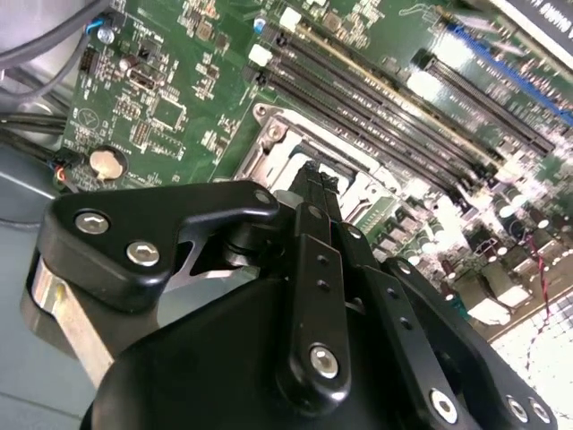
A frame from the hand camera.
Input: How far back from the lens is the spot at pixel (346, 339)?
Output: 7.0 cm from the camera.
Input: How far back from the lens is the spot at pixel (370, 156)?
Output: 20.9 cm from the camera.
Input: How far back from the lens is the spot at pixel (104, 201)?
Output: 7.9 cm from the camera.
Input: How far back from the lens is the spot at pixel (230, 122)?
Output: 20.4 cm from the camera.
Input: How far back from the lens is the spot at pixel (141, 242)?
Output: 7.4 cm from the camera.
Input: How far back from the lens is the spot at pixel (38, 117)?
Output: 21.9 cm from the camera.
